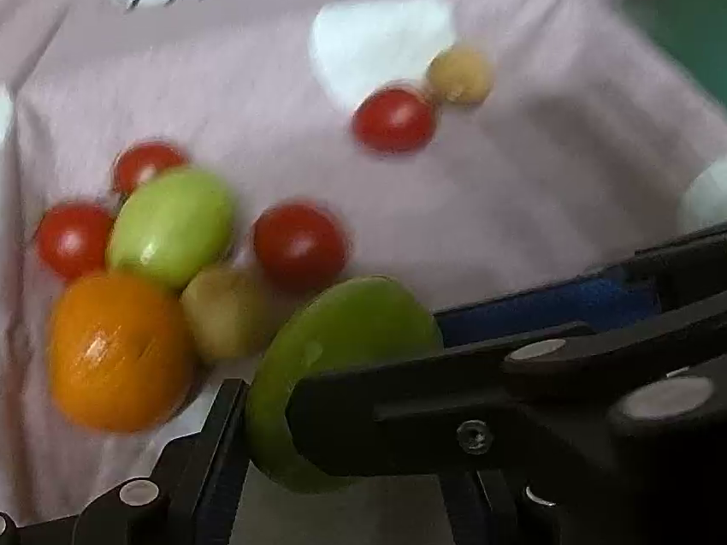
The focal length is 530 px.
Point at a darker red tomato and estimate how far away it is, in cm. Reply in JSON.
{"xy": [297, 241], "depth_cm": 15.2}
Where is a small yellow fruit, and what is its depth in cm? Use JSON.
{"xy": [458, 75], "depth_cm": 20.5}
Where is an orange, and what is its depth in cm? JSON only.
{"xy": [121, 353], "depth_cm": 11.3}
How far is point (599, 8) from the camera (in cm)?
22.9
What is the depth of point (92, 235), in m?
0.151
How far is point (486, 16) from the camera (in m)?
0.229
